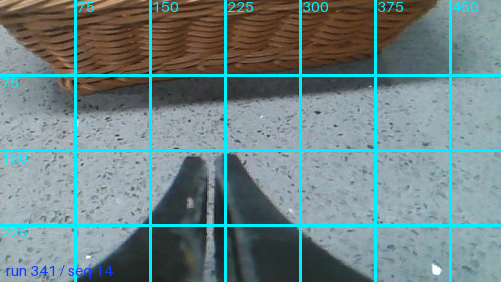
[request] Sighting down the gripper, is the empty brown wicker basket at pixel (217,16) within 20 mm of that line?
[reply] nope
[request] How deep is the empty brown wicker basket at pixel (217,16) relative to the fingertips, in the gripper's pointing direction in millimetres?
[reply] approximately 93 mm
